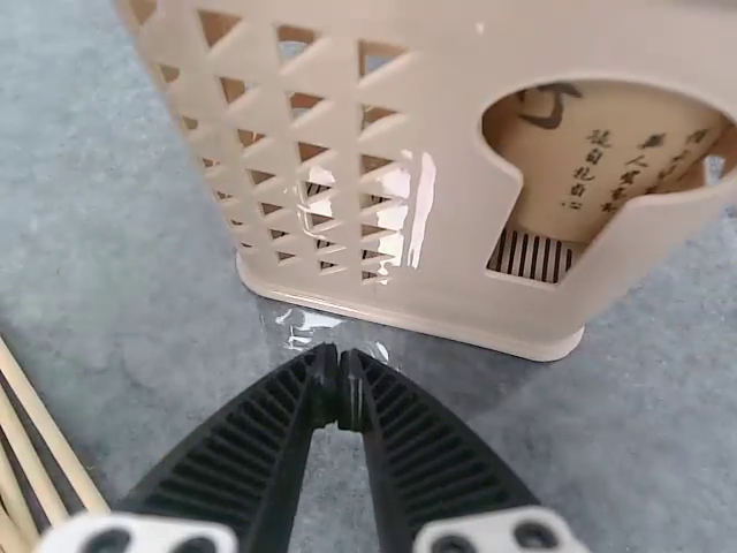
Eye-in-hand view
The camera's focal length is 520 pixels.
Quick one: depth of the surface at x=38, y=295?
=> It's 215 mm away.
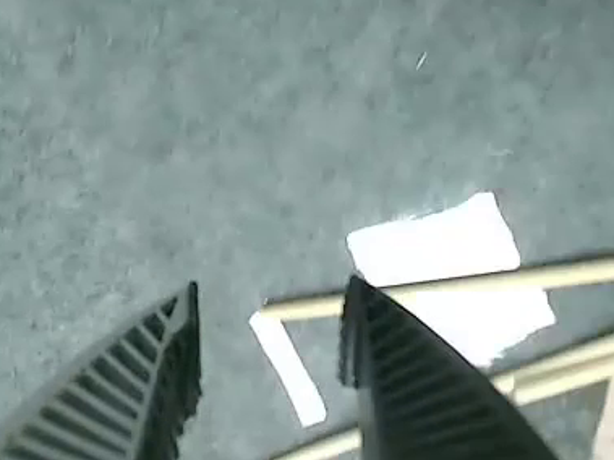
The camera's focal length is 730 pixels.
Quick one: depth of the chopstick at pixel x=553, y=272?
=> It's 225 mm away.
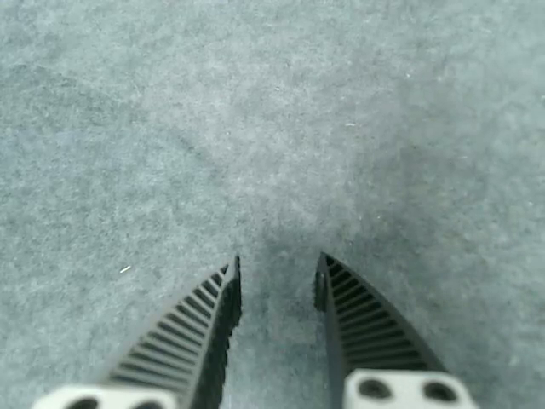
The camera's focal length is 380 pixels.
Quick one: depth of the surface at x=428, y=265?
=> It's 145 mm away.
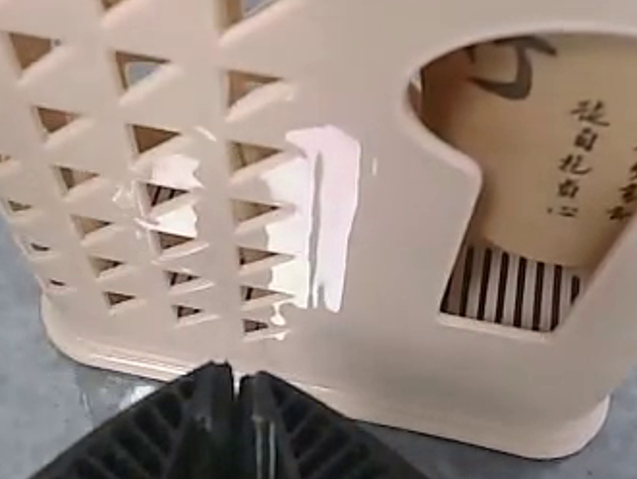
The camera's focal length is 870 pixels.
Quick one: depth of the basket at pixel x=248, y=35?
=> It's 110 mm away.
